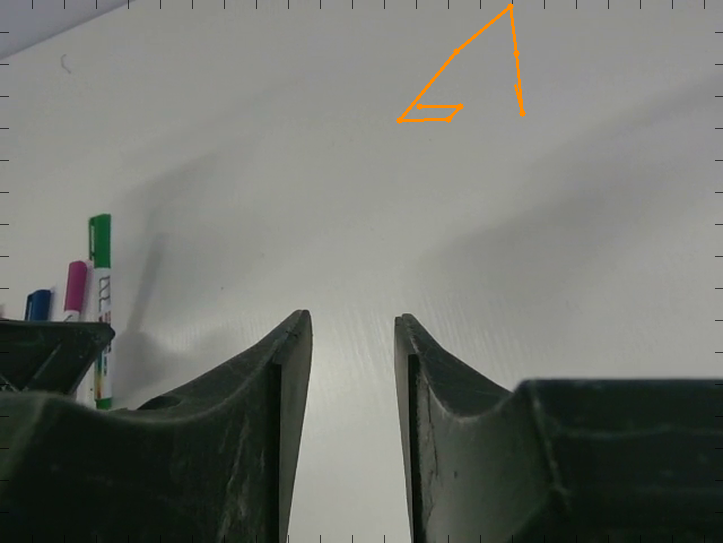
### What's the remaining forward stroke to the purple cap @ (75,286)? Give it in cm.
12.7 cm

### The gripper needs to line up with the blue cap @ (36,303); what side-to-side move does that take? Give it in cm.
26.2 cm left

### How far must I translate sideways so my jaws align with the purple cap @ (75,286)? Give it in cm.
23.0 cm left

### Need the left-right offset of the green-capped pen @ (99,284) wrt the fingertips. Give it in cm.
20.8 cm left

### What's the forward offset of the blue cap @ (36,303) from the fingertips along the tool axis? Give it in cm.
11.7 cm

